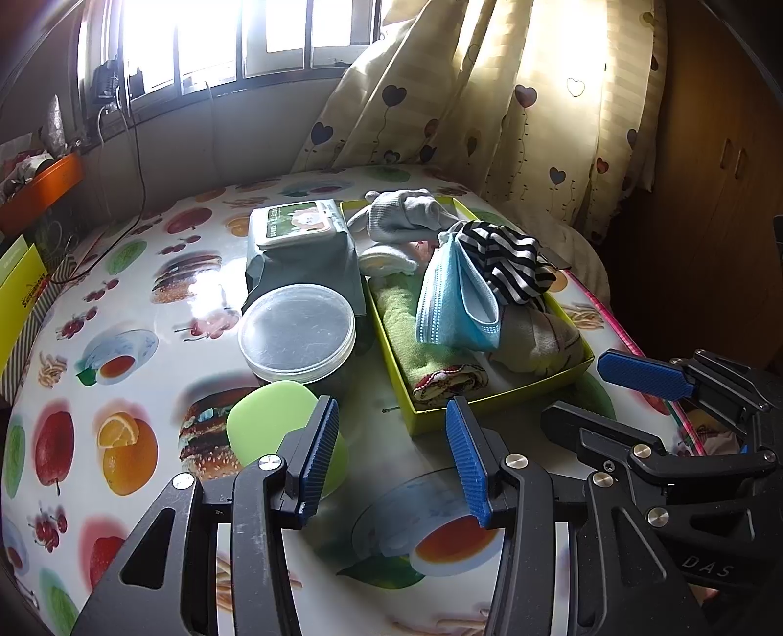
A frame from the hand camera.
How much jaw opening does the blue face mask at x=458, y=312 require?
=> About 4.6cm.
the depth at the yellow-green box at x=420, y=422?
=> About 16.9cm.
